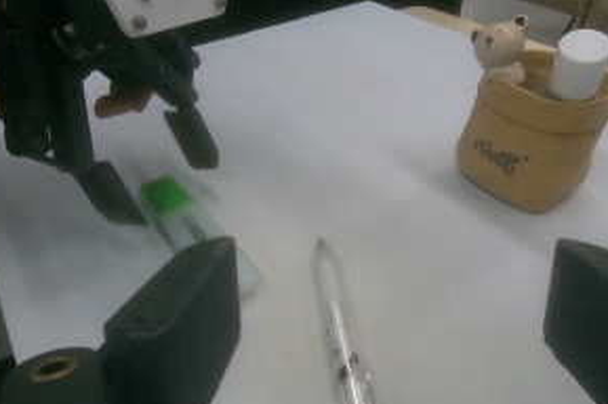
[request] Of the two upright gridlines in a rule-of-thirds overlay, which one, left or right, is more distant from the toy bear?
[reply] left
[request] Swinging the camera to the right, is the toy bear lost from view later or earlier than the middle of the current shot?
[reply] later
